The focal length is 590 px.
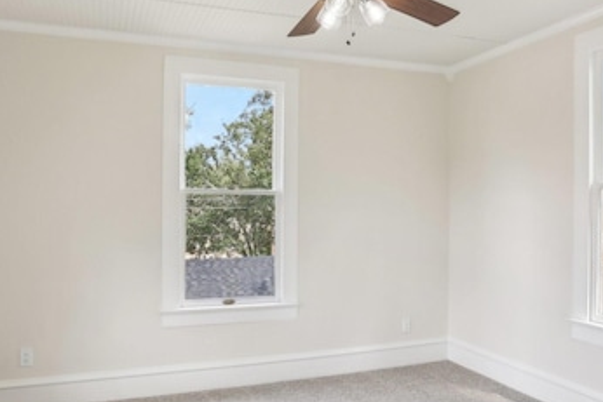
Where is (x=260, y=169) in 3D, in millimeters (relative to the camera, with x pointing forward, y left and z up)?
(4506, 307, 237)

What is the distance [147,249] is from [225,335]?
0.84 metres

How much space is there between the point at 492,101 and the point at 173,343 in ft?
9.68

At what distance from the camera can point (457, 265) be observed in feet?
16.0

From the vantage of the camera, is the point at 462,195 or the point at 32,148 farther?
the point at 462,195

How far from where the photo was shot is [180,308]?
421 centimetres

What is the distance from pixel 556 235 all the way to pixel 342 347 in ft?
6.04

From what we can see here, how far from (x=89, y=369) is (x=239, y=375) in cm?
103

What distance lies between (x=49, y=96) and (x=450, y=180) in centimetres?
312

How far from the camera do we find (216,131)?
441cm

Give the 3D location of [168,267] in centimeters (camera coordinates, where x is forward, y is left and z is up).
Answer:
(419, 93, -47)

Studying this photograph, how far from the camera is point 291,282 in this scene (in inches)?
177

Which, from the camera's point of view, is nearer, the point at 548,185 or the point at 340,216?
the point at 548,185

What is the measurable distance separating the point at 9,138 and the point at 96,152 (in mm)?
526

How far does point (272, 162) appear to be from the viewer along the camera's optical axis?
14.9ft

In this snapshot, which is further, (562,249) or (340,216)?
(340,216)

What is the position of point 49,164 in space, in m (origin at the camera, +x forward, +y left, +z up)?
(3.96, 1.65, 0.24)

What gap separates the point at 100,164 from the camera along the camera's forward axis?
4.06 metres

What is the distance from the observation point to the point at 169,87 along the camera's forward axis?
421cm

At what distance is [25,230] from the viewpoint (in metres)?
3.91

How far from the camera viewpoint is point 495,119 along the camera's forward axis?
173 inches
